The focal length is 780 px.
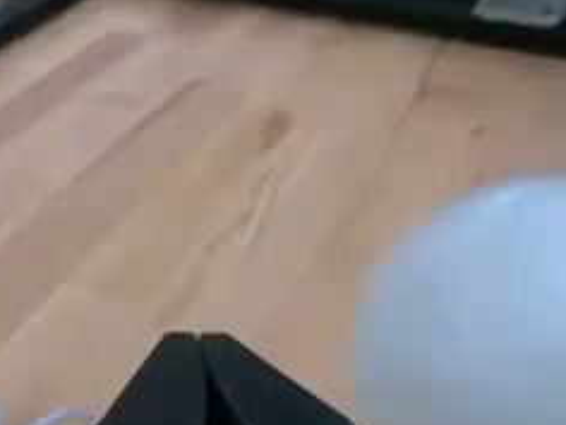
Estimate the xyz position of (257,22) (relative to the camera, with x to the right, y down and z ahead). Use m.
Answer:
(-0.021, -0.140, 0.586)

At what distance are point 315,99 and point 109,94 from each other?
128mm

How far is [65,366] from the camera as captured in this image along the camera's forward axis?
0.293 metres

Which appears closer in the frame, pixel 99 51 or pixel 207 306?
pixel 207 306

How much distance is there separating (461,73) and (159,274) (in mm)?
272

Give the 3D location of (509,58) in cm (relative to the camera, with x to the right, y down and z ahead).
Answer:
(14.2, -9.9, 54.5)

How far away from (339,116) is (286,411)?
40.1 cm

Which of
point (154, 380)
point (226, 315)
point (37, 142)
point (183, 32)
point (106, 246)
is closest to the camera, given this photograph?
point (154, 380)

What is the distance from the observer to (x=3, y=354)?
0.966 ft

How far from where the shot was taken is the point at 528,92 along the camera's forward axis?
507 mm

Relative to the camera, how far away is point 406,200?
0.404 metres

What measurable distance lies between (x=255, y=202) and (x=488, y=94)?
185 mm

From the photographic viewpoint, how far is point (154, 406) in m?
0.078

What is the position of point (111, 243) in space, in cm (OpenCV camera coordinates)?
(-8.1, 1.5, 35.9)

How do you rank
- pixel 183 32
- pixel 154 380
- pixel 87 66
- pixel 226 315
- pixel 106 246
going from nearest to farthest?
1. pixel 154 380
2. pixel 226 315
3. pixel 106 246
4. pixel 87 66
5. pixel 183 32

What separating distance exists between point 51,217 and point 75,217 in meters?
0.012

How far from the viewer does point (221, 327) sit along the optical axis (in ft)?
1.045

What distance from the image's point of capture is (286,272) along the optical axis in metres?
0.350

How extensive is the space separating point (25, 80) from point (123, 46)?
0.263 ft

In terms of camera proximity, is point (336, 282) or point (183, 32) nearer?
point (336, 282)

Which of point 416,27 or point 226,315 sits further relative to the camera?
point 416,27

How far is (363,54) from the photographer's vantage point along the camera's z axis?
0.547 m

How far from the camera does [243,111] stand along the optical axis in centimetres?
47.3
